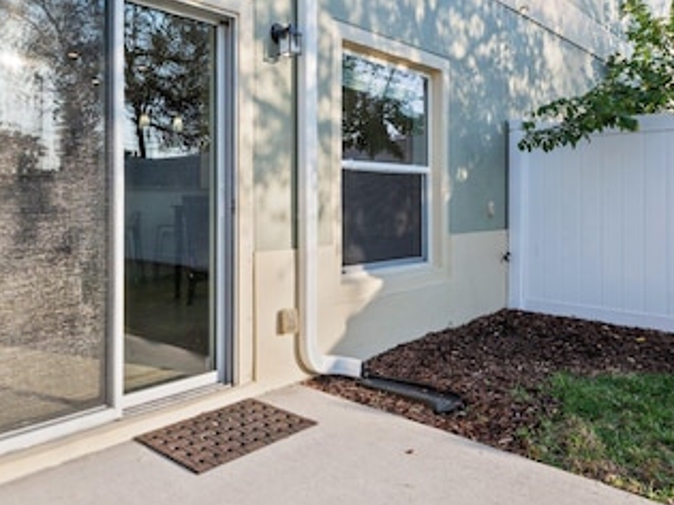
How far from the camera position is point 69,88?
290cm

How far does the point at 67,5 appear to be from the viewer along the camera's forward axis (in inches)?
115

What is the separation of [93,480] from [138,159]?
1590 millimetres

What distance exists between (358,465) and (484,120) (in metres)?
4.32

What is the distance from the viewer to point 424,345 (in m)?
5.37

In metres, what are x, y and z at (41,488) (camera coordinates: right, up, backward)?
(-1.22, -0.99, -2.52)

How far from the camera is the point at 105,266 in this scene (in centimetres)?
303

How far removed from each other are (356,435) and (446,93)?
11.4ft

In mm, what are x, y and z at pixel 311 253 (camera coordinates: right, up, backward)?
(-180, -11, -4169)

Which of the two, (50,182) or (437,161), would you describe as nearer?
(50,182)

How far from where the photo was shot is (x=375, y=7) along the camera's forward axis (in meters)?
4.99

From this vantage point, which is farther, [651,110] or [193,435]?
[651,110]

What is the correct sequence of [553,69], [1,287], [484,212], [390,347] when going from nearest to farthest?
[1,287] < [390,347] < [484,212] < [553,69]

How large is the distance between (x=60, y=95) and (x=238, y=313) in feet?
5.13

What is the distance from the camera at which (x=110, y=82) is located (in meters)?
3.05

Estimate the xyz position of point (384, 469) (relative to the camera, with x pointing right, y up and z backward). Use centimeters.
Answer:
(20, -98, -298)

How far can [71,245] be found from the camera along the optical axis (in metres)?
2.88

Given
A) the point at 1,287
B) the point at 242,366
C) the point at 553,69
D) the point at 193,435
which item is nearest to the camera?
the point at 1,287

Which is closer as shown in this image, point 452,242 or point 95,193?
point 95,193

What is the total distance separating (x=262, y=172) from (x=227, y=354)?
111cm

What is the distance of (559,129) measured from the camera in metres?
6.54

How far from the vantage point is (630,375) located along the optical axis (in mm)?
4944

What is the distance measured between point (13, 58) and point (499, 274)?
5.14 m
